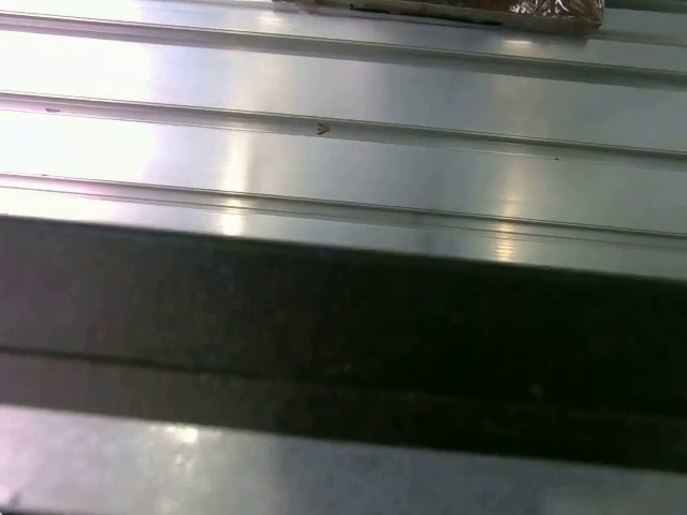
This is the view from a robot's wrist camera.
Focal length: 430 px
Give an estimate of the distance between the spot at pixel x=663, y=106 and the spot at pixel x=557, y=43. Use cm. Round it. Use a full sentence.

The straight-line distance between the spot at pixel x=663, y=106 and the spot at pixel x=557, y=43 is 6 cm.

The spot at pixel x=56, y=117 from the spot at pixel x=107, y=165, distance, in cm? Round it. Use a full sentence.

Measured point to point, the spot at pixel x=56, y=117 and the spot at pixel x=107, y=165 are 4 cm apart.

Camera distance of the spot at pixel x=56, y=117, in cm? Round it. Use a full sentence.

By my estimate, the spot at pixel x=56, y=117 is 21 cm from the camera.

